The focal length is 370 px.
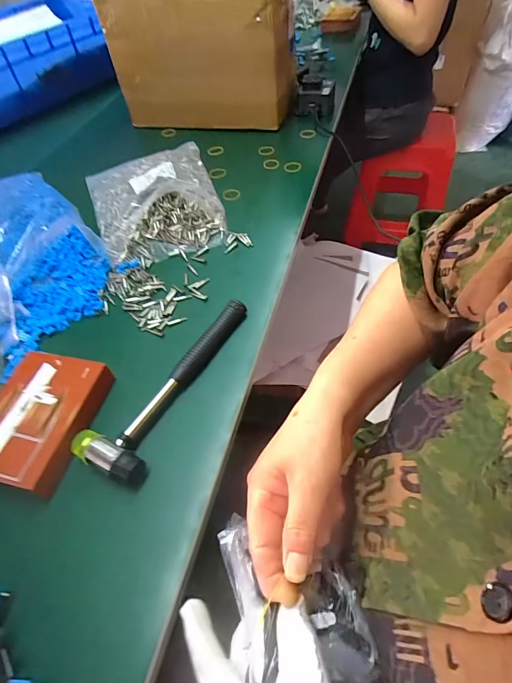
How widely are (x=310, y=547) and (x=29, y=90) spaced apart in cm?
118.9

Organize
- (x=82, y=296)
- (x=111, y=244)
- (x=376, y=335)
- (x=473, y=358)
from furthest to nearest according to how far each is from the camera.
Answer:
(x=111, y=244) → (x=82, y=296) → (x=376, y=335) → (x=473, y=358)

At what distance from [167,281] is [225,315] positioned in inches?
4.79

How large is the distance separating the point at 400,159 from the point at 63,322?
1305 mm

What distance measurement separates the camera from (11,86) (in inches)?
35.28

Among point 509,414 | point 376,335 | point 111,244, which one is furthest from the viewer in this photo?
point 111,244

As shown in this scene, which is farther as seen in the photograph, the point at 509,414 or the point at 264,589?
the point at 264,589

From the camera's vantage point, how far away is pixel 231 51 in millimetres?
702

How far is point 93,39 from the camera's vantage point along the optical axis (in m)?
0.985

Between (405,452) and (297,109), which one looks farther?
(297,109)

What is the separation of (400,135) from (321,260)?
0.494m

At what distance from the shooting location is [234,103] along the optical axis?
780 mm

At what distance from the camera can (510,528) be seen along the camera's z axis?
180 millimetres

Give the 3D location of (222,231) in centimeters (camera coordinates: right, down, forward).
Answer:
(-5.2, -17.1, 57.7)

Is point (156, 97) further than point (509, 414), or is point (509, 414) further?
point (156, 97)

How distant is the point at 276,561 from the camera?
258 millimetres

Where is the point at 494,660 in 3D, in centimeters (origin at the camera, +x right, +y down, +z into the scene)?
(11.2, 15.0, 17.4)

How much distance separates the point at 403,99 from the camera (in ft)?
3.687

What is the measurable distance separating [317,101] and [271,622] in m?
0.908

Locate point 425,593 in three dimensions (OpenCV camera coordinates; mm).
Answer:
(95, 142, 208)

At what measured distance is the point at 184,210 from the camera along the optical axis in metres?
0.611

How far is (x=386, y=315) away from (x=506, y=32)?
84.62 inches

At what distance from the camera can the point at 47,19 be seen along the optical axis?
1196mm
